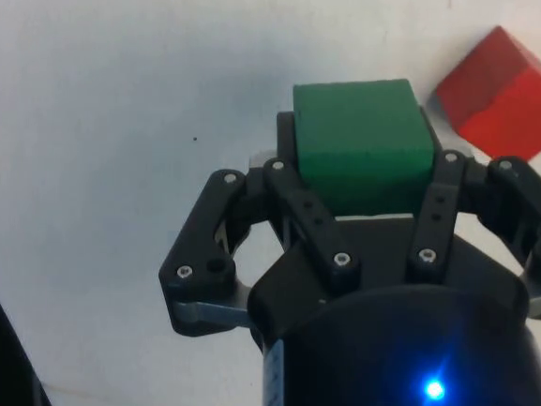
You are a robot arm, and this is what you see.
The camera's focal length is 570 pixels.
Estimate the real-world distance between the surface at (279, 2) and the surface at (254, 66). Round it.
approx. 0.04 m

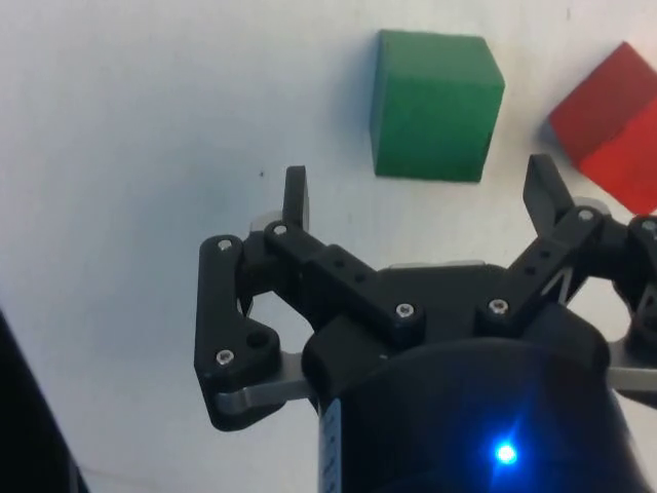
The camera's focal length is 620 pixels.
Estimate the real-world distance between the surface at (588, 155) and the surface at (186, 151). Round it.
approx. 0.20 m

